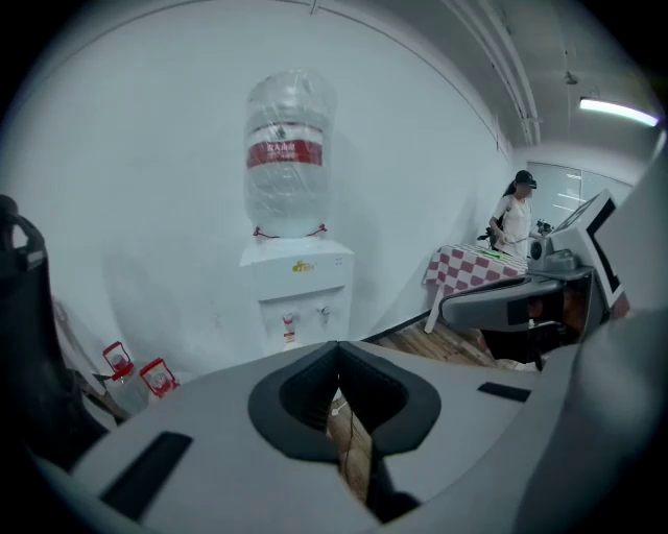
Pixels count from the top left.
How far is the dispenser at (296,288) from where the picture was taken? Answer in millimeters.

378 mm.

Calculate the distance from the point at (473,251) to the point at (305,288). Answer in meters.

1.116 m.

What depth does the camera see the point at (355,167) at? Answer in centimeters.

61.4 cm.

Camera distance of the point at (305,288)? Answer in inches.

15.3 in.

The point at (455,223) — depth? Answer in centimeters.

107.7 cm.

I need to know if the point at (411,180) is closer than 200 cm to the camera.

Yes.

